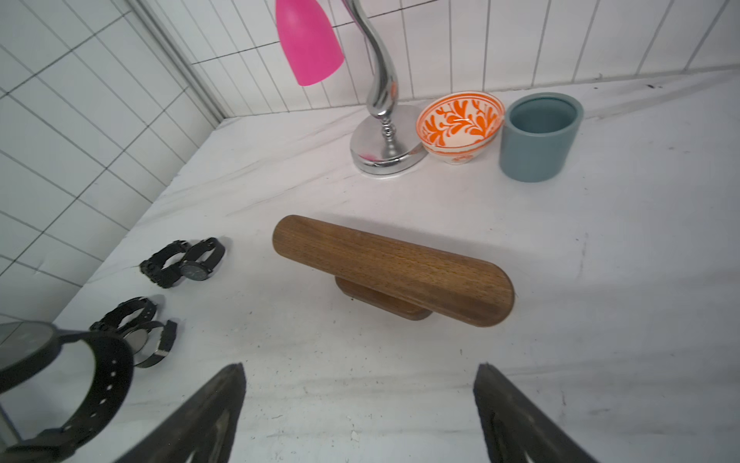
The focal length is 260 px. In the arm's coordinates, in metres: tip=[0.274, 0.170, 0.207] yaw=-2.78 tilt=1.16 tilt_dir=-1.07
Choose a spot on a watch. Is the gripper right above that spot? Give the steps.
Watch: at (196, 269)
Going straight down, the gripper lands at: (423, 424)
Gap right in the image ~ -0.326 m
Gap up in the image ~ 0.191 m
Image right, in the arm's axes = (cos(yaw), sin(yaw)) = (cos(-2.78), sin(-2.78)) = (-0.935, -0.354)
Image up, in the arm's axes = (-sin(yaw), cos(yaw)) = (0.354, -0.935)
Move = gap right * image right + gap up * image up = -0.326 * (-0.935, -0.354) + 0.191 * (0.354, -0.935) = (0.372, -0.063) m
Goal = tip + move = (0.274, 0.170) + (0.372, -0.063) = (0.646, 0.107) m
Length of the move = sqrt(0.372**2 + (-0.063)**2) = 0.377 m
Lined up (within 0.02 m)? 0.377 >= 0.02, so no
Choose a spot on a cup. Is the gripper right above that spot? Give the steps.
Cup: at (543, 118)
Going straight down, the gripper lands at: (423, 424)
Gap right in the image ~ 0.195 m
Gap up in the image ~ 0.283 m
Image right, in the arm's axes = (cos(yaw), sin(yaw)) = (cos(-2.78), sin(-2.78)) = (-0.935, -0.354)
Image up, in the arm's axes = (-sin(yaw), cos(yaw)) = (0.354, -0.935)
Move = gap right * image right + gap up * image up = 0.195 * (-0.935, -0.354) + 0.283 * (0.354, -0.935) = (-0.082, -0.334) m
Goal = tip + move = (0.274, 0.170) + (-0.082, -0.334) = (0.192, -0.164) m
Length of the move = sqrt((-0.082)**2 + (-0.334)**2) = 0.344 m
Lined up (within 0.02 m)? 0.344 >= 0.02, so no
